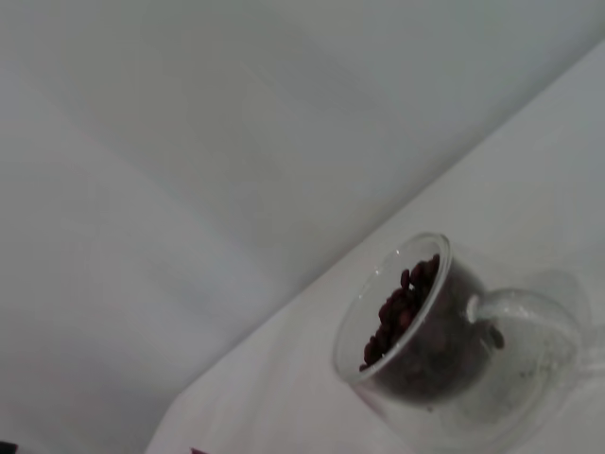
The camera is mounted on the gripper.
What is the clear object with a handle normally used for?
It is normally used for holding drinks.
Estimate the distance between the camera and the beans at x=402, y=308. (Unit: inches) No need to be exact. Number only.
11
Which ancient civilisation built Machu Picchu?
The Inca civilisation built Machu Picchu.
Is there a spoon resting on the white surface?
No, there is no spoon in view.
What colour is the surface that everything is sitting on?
White
